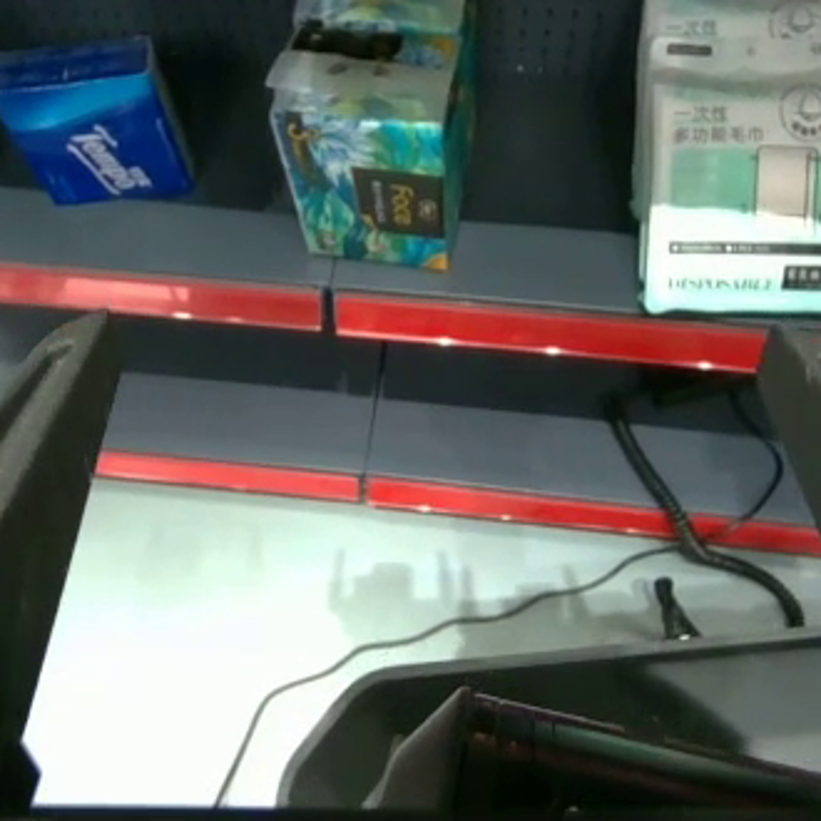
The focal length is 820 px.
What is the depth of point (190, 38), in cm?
86.1
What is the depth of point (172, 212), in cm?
80.6
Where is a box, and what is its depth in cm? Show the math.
Position in the image: (78, 98)
Edges: (11, 132), (171, 114)
Apparent size = sqrt((171 - 11)^2 + (132 - 114)^2) = 161 px
Real size: about 14.5 cm
Distance from the camera = focal length * real size / apparent size = 820 * 14.5 / 161 = 73.9 cm
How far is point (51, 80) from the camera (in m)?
0.689
